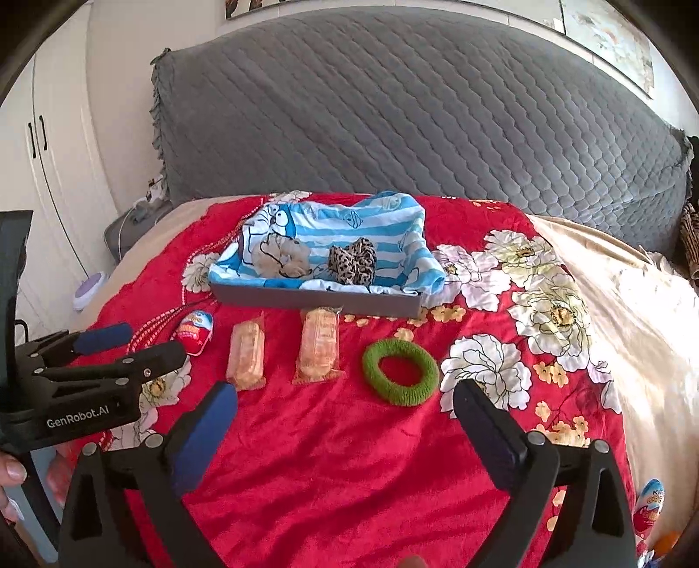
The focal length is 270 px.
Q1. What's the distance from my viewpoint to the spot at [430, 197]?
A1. Roughly 56.5 cm

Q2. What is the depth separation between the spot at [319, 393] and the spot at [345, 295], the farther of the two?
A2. Roughly 5.9 cm

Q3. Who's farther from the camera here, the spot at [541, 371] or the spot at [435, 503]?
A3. The spot at [541, 371]

